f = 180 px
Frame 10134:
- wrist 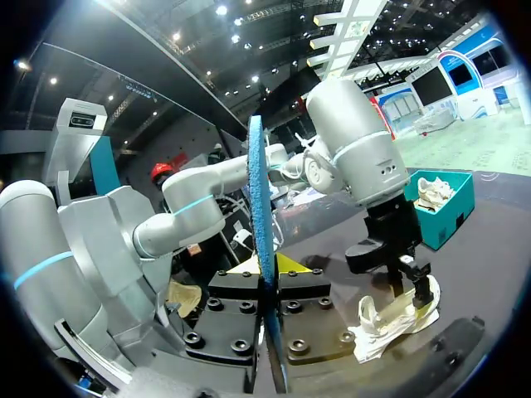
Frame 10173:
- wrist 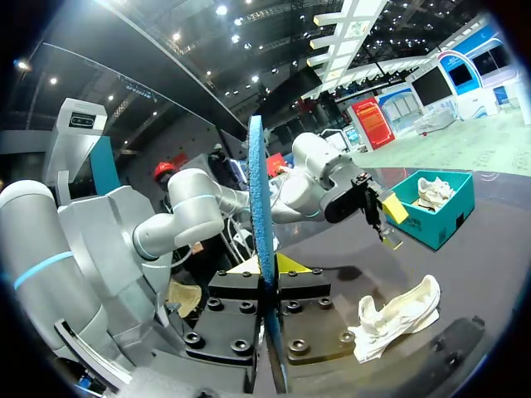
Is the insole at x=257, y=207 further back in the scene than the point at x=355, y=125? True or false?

False.

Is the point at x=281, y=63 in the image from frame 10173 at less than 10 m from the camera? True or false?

True.

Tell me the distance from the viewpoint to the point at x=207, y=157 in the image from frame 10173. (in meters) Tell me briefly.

Close to 5.50 m.

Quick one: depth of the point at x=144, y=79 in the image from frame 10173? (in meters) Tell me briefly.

The point at x=144, y=79 in the image from frame 10173 sits about 3.71 m away.

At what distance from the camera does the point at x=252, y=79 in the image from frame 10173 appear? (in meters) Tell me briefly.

Estimated at 6.36 m.

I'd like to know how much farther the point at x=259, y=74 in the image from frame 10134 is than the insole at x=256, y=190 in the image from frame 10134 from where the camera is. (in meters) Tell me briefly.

6.07 m farther.

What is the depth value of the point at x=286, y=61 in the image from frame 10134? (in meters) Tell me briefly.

Looks like 5.91 m.

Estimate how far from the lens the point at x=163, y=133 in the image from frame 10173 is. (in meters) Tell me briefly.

Estimated at 6.67 m.

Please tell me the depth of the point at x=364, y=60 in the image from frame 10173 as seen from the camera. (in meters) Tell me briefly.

6.01 m.

